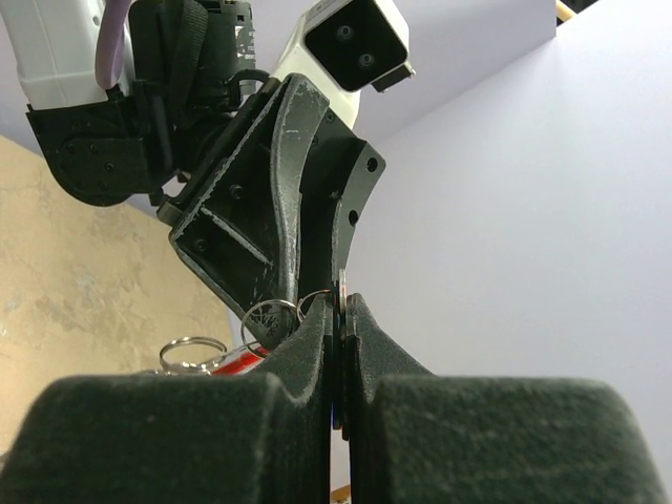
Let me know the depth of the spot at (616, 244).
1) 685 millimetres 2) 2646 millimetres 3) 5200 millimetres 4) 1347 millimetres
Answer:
1
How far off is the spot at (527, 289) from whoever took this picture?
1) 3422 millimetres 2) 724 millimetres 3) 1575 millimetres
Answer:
2
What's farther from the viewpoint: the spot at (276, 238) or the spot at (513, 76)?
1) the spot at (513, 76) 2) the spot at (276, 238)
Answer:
1
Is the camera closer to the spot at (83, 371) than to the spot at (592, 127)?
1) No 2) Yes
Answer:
2
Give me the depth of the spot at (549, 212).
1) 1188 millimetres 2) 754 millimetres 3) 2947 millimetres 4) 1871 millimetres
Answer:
2
